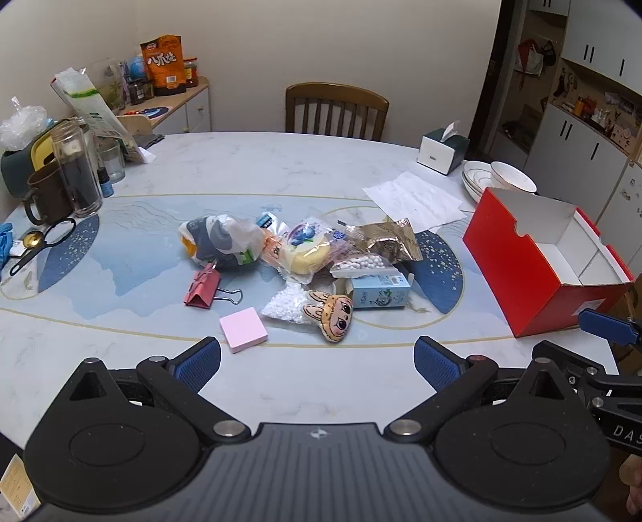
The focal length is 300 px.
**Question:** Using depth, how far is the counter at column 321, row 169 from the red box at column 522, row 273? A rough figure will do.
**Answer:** I'd say 430 mm.

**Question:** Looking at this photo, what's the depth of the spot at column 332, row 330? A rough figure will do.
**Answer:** 309 mm from the camera.

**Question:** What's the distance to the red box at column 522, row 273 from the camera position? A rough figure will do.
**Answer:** It's 333 mm away.

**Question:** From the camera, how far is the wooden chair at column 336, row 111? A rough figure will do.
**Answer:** Looks like 1242 mm.

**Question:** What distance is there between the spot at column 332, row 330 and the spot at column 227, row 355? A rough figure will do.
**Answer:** It comes to 114 mm.

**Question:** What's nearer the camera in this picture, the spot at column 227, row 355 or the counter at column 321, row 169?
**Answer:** It's the spot at column 227, row 355.

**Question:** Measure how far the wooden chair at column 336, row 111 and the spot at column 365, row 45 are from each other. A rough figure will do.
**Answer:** Just about 346 mm.

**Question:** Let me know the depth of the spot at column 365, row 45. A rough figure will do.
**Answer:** 1029 mm, roughly.

